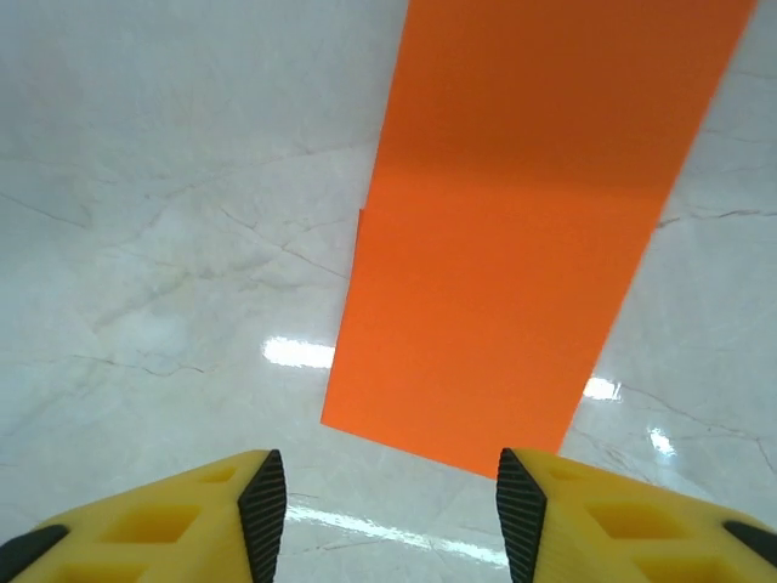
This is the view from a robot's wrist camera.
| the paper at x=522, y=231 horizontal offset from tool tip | Right 4.8 cm. |
